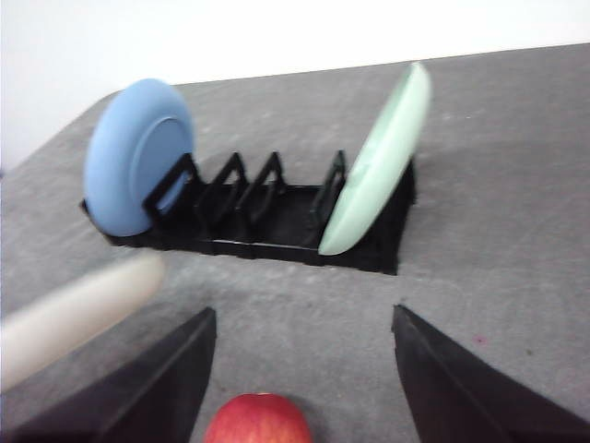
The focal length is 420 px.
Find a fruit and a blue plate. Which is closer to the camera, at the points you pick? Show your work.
Fruit: pixel (253, 417), depth ≈ 28.8 cm
Blue plate: pixel (142, 134), depth ≈ 46.8 cm
Comparison: 28.8 < 46.8
Answer: fruit
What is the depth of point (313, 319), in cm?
40.6
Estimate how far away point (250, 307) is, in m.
0.438
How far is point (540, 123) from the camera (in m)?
0.523
